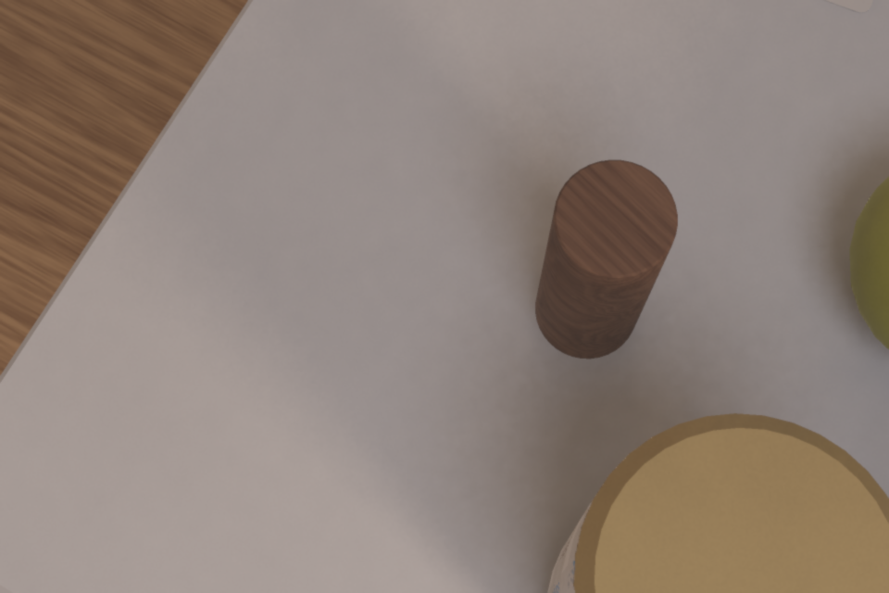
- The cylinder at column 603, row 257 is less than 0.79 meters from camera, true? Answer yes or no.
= yes
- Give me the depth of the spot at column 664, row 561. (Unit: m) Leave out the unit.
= 0.341
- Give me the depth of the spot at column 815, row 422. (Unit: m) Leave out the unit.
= 0.461
